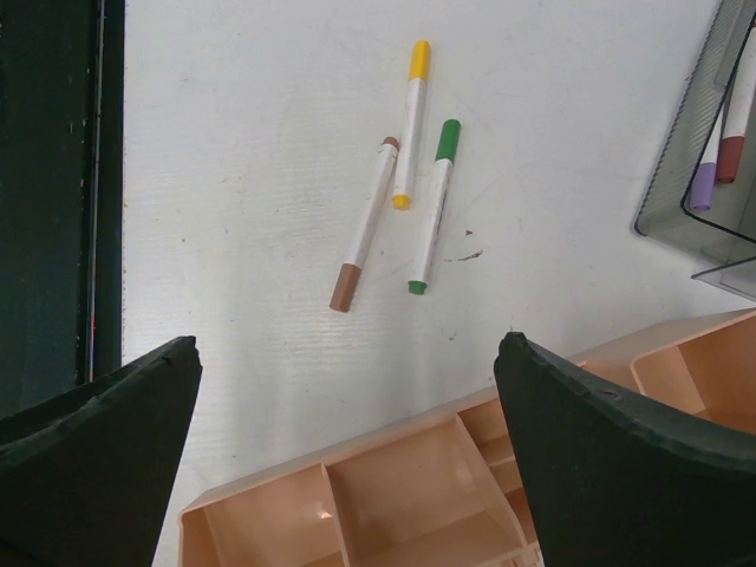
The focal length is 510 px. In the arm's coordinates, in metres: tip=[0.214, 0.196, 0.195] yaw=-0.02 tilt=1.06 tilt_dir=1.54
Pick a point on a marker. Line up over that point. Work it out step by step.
Marker: pixel (449, 130)
Spot straight below the gripper: (345, 365)
Error right in the image ≈ 0.071 m
Error up in the image ≈ 0.158 m
Image right, in the arm's axes = (cos(yaw), sin(yaw)) = (cos(-0.02), sin(-0.02)) = (1.000, -0.020)
Image up, in the arm's axes = (-sin(yaw), cos(yaw)) = (0.020, 1.000)
Move = error right × image right + error up × image up = 0.071 × (1.000, -0.020) + 0.158 × (0.020, 1.000) = (0.074, 0.157) m
Target = tip + move = (0.214, 0.196) + (0.074, 0.157) = (0.288, 0.353) m
Length of the move = √(0.074² + 0.157²) = 0.174 m
Lined up already (within 0.02 m)? 0.174 ≥ 0.02, so no
